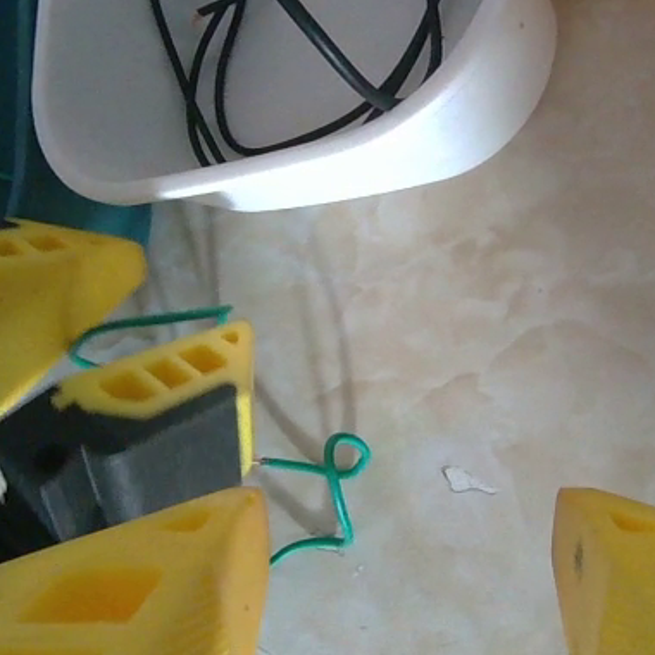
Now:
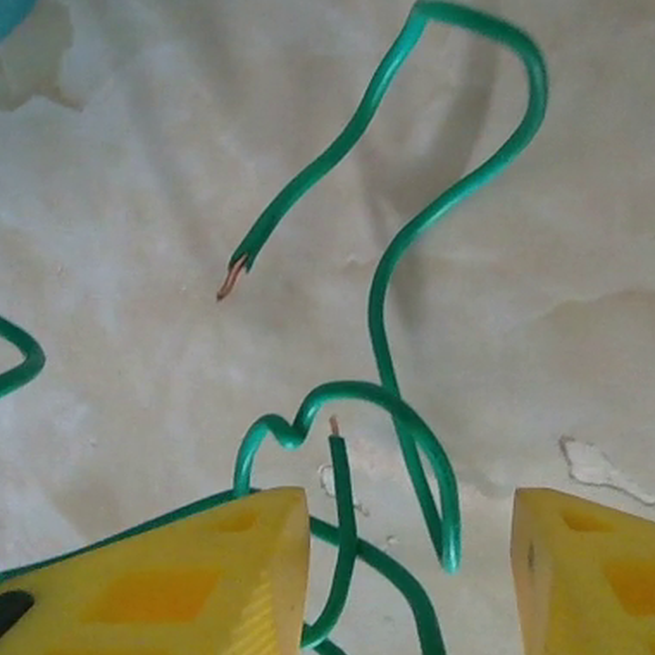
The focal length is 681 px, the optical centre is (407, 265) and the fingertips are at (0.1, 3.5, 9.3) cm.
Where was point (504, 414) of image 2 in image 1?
[411, 462]
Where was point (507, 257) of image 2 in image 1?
[398, 371]
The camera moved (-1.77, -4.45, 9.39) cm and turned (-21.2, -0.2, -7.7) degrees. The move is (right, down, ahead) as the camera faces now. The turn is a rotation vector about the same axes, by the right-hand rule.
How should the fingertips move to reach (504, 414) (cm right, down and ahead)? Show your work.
In image 1: (411, 462)
Lens distortion: small
With the camera's turn undone = (411, 462) rotated by (21.2, 0.2, 7.7) degrees = (404, 204)
Parallax in y = 204 - 414 = -210 px
Pixels from centre = 204 - 265 = -61 px
Depth = (focal length * move down - pixels from centre * move ahead) / parallax = (681 * (-4.45) - (-61) * 9.39) / (-210) = (-3030.45 - (-572.79)) / (-210) = -2457.66 / (-210) = 11.7 cm
Right of the camera = (x - centre x) * depth / focal length = (504 - 407) * 11.7 / 681 = 1.7 cm
Down from the camera = (y - centre y) * depth / focal length = (414 - 265) * 11.7 / 681 = 2.6 cm
Offset = (right, down, depth) - fingertips = (1.7, 2.6, 11.7) - (0.1, 3.5, 9.3) = (1.6, -0.9, 2.4) cm
Is that point where the fingertips would close? no
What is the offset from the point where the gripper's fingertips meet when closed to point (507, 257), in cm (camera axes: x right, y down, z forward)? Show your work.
In image 1: (398, 371)
Lens distortion: small
With the camera's turn undone = (398, 371) rotated by (21.2, 0.2, 7.7) degrees = (403, 115)
Parallax in y = 115 - 257 = -142 px
Pixels from centre = 115 - 265 = -150 px
Depth = (focal length * move down - pixels from centre * move ahead) / parallax = (681 * (-4.45) - (-150) * 9.39) / (-142) = (-3030.45 - (-1408.5)) / (-142) = -1621.95 / (-142) = 11.4 cm
Right of the camera = (x - centre x) * depth / focal length = (507 - 407) * 11.4 / 681 = 1.7 cm
Down from the camera = (y - centre y) * depth / focal length = (257 - 265) * 11.4 / 681 = -0.1 cm
Offset = (right, down, depth) - fingertips = (1.7, -0.1, 11.4) - (0.1, 3.5, 9.3) = (1.6, -3.6, 2.1) cm
Is that point where the fingertips would close? no
